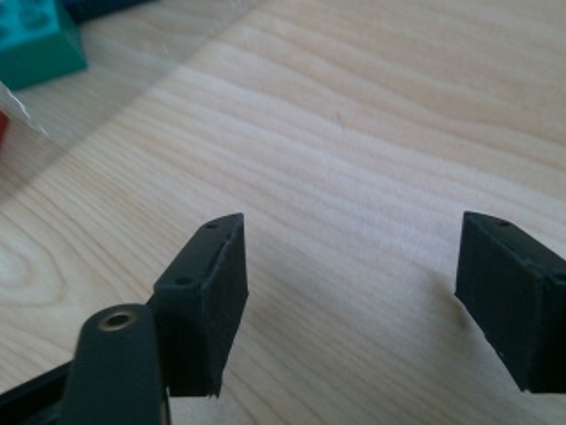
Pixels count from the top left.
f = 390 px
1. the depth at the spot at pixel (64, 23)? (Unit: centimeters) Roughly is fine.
I'd estimate 17 cm.
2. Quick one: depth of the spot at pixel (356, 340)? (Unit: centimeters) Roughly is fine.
About 10 cm.
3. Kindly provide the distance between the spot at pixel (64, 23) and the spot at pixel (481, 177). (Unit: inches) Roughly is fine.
Around 7 in.
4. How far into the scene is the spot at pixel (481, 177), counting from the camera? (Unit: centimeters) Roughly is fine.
Around 12 cm.
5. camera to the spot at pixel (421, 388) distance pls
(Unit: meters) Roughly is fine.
It's about 0.10 m away.
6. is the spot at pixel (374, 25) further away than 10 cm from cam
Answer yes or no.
Yes
